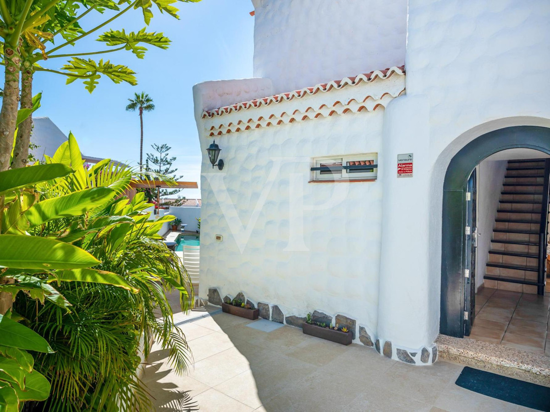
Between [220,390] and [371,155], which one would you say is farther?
[371,155]

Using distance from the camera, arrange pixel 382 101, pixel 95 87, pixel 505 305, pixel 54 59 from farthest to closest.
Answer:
pixel 505 305 > pixel 382 101 > pixel 95 87 > pixel 54 59

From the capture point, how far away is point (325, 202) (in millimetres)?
5277

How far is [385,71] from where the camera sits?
15.5 ft

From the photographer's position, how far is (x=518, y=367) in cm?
394

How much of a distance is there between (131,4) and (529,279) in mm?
8618

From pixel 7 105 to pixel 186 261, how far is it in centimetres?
632

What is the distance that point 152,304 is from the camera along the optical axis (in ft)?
9.32

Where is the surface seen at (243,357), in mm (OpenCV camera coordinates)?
(-413, 1967, 4488)

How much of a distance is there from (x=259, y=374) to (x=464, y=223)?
3.26 m

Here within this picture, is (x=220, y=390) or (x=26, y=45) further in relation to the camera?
(x=220, y=390)

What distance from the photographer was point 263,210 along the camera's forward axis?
239 inches

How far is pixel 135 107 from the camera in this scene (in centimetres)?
3153

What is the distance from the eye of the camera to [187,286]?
8.16 meters

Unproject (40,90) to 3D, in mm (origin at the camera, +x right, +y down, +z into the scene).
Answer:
(-1831, -897, 2699)

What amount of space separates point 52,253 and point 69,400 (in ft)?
4.14

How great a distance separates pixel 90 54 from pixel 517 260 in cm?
882

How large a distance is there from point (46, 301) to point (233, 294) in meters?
4.36

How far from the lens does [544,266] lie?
22.9 ft

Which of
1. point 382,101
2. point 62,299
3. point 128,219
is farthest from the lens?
point 382,101

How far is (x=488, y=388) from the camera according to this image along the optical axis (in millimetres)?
3721

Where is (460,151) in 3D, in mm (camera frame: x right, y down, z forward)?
(2410, -715, 4500)
